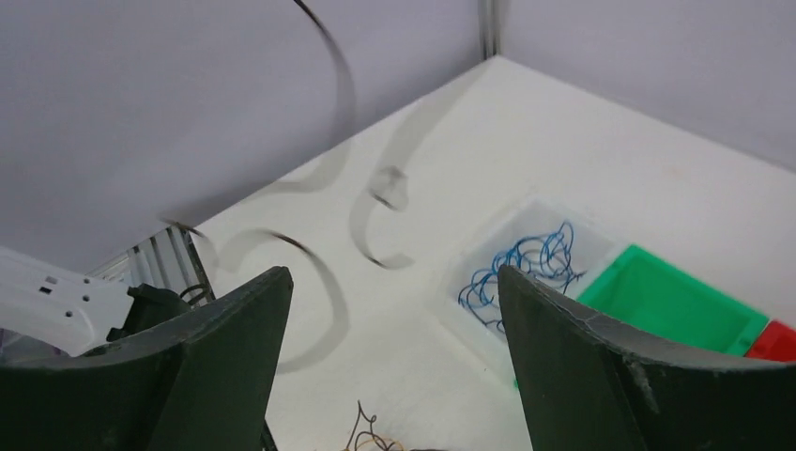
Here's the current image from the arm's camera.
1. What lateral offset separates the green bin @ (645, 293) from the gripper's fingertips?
262 mm right
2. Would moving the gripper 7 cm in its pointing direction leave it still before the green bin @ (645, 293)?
yes
